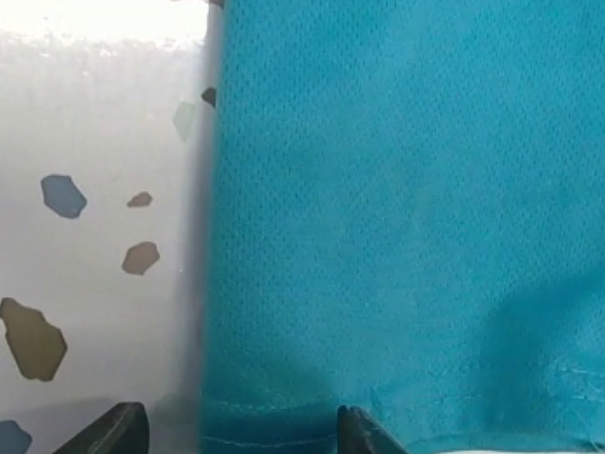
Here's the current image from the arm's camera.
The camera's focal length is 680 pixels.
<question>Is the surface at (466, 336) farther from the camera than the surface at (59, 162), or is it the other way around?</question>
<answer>surface at (466, 336)</answer>
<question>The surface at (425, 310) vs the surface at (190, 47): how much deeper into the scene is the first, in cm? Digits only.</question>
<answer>2.4</answer>
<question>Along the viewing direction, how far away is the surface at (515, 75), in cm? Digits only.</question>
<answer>17.2</answer>
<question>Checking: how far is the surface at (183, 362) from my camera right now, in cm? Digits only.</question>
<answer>15.2</answer>
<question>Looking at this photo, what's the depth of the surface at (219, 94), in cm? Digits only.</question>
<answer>14.7</answer>
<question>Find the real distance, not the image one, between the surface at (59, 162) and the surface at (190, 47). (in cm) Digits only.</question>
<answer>3.6</answer>
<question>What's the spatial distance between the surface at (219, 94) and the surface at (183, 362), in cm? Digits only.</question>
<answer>6.0</answer>
